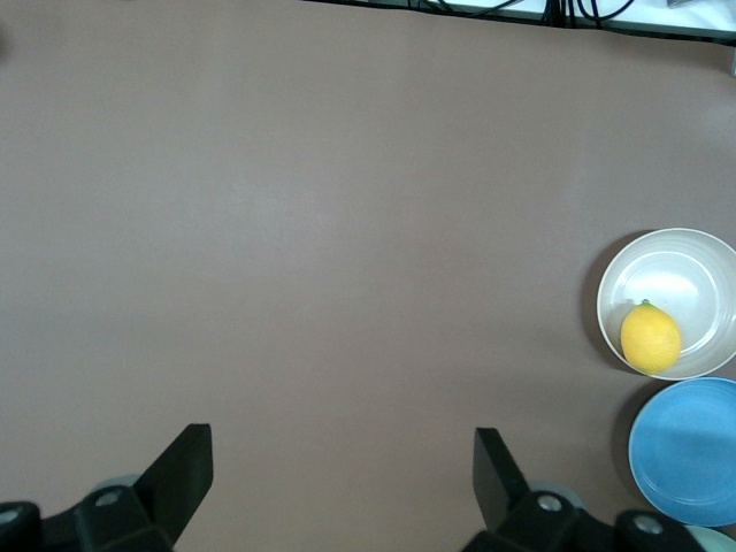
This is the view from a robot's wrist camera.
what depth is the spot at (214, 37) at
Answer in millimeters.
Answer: About 622 millimeters.
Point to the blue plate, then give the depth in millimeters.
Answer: (690, 454), 594 millimeters
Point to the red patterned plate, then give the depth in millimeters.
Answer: I don't see the red patterned plate anywhere in the frame.
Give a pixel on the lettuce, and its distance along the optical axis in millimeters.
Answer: I don't see the lettuce anywhere in the frame.
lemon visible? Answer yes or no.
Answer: Yes.
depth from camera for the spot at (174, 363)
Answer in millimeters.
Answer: About 640 millimeters.
